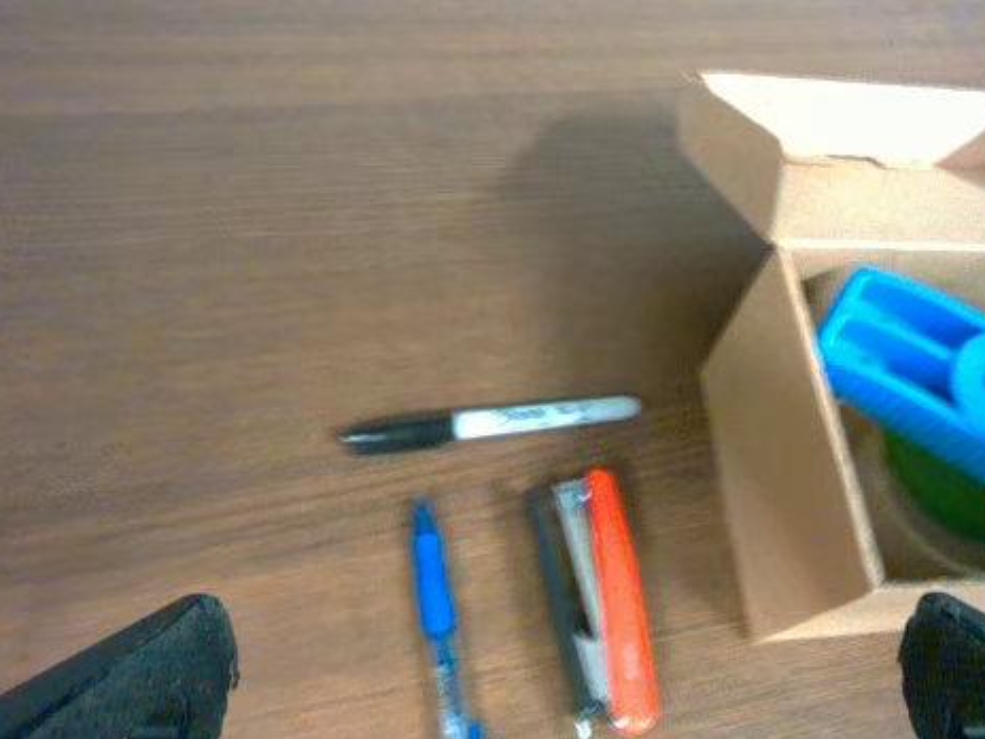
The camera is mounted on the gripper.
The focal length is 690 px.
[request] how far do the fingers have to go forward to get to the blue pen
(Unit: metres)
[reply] About 0.103 meters
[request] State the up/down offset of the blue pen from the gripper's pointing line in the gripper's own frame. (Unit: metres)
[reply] Down: 0.158 meters
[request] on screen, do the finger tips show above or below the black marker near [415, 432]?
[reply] Below
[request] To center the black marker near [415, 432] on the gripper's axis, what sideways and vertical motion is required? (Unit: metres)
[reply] Left: 0.071 meters, down: 0.082 meters
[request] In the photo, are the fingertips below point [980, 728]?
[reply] No
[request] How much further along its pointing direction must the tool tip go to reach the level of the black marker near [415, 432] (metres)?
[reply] About 0.195 meters
